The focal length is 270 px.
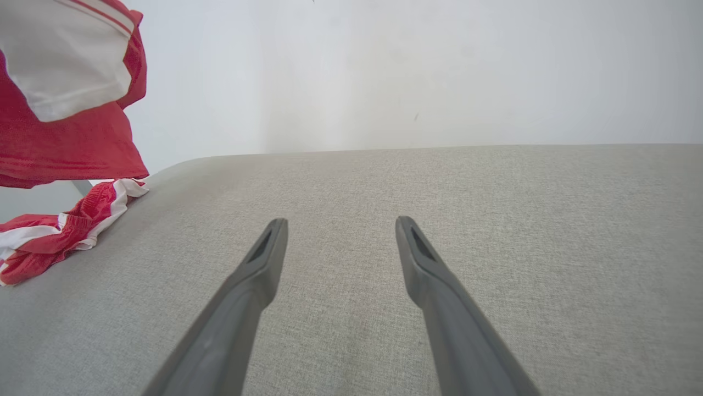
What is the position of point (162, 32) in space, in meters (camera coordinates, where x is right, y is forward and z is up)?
(-0.474, 0.660, 0.415)

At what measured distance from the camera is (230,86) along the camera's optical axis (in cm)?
68.1

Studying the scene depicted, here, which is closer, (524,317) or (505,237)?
(524,317)

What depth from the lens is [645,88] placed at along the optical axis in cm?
43.7

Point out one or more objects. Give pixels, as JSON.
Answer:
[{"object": "garment", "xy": [60, 137]}]

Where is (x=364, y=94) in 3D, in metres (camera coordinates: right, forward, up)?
(0.033, 0.590, 0.225)

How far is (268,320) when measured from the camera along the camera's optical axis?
206 mm

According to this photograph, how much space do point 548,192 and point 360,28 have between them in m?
0.454

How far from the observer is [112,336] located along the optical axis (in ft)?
0.740

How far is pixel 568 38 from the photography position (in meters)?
0.437

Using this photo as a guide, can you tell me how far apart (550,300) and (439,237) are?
0.090 m

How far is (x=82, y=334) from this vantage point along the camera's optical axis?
23.5 cm

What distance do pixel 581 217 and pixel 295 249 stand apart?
0.260 metres

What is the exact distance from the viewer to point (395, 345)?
17.4 centimetres

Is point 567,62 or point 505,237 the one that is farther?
point 567,62

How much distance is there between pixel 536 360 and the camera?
0.151 m

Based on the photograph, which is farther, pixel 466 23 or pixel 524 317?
pixel 466 23

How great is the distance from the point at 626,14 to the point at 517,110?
208 mm
